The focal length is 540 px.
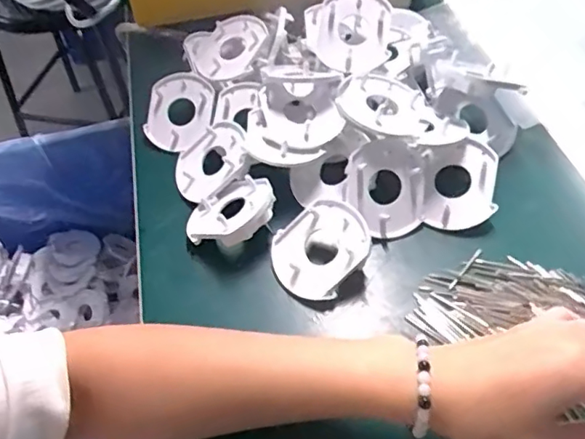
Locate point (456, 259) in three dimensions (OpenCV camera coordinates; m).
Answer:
(0.114, 0.028, 0.389)

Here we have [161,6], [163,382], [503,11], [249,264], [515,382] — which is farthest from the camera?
[161,6]

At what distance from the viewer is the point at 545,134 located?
470mm

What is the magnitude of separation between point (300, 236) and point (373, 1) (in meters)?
0.214

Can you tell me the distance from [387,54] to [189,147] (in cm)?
18.3

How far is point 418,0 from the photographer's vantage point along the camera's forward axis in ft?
1.914

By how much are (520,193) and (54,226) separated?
66.3 cm

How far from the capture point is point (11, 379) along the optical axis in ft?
0.863

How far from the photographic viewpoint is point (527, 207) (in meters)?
0.426

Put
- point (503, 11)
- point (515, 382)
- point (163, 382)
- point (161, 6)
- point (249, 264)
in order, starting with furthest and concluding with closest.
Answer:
point (161, 6), point (503, 11), point (249, 264), point (163, 382), point (515, 382)

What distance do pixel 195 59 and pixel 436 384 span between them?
365 millimetres

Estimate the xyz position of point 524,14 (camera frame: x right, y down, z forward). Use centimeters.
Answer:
(22.6, -20.0, 54.5)

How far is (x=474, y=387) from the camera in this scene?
0.844 feet

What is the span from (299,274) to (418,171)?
115 millimetres

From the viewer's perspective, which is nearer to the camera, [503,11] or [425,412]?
[425,412]

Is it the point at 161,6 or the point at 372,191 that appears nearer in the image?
the point at 372,191

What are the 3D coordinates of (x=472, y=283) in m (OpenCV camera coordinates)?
(0.122, 0.043, 0.376)

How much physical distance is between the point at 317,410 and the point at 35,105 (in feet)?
6.260

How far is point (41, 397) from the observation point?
0.874 feet

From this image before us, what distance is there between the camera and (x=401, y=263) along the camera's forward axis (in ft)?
1.283

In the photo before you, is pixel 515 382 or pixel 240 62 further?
pixel 240 62

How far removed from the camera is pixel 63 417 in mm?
273

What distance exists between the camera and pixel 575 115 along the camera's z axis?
0.481 m
